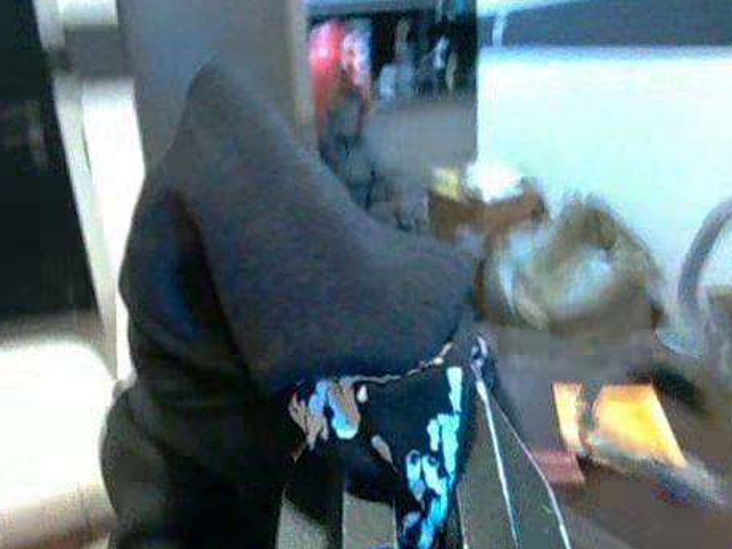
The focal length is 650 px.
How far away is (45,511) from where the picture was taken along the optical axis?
81.2 cm

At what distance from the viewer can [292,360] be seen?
78 mm

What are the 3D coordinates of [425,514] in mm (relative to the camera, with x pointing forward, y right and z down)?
(73, 7, 27)

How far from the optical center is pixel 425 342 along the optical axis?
0.079 m

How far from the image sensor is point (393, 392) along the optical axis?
7.6cm

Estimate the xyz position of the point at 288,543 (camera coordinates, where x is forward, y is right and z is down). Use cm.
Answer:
(7.0, -0.8, 2.9)

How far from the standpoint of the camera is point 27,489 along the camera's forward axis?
0.812 meters

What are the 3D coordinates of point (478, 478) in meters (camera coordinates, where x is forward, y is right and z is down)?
(0.075, 0.013, 0.023)

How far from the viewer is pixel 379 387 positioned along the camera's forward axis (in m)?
0.076

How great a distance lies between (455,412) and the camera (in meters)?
0.078

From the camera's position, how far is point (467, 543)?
6.9cm

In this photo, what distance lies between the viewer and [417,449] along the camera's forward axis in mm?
76
